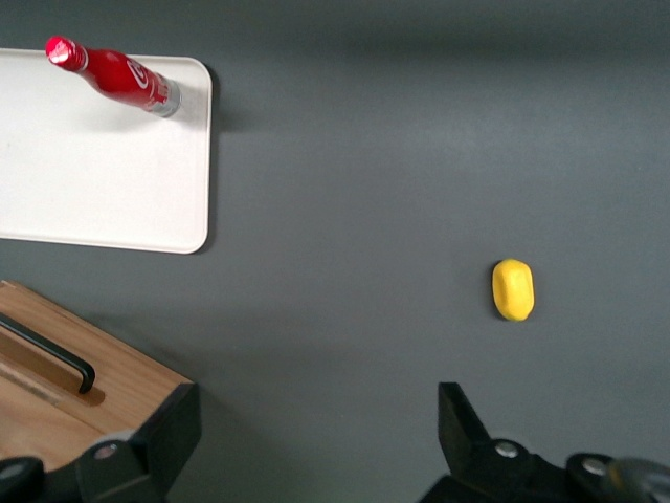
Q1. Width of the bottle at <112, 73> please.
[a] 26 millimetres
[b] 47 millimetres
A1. b

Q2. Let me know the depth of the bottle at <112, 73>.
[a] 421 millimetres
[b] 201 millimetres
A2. a

